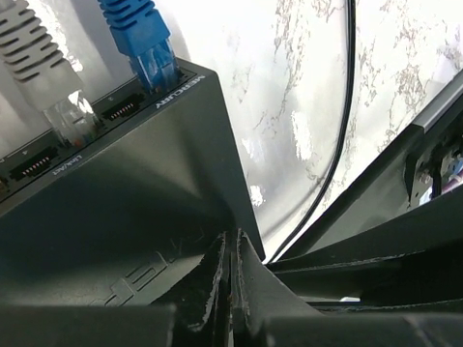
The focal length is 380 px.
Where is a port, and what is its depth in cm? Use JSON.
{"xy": [40, 162], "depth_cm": 9.9}
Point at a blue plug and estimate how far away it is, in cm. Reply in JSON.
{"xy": [138, 30], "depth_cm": 9.8}
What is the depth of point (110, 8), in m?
0.09
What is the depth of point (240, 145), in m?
0.17
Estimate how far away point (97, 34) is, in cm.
10.9
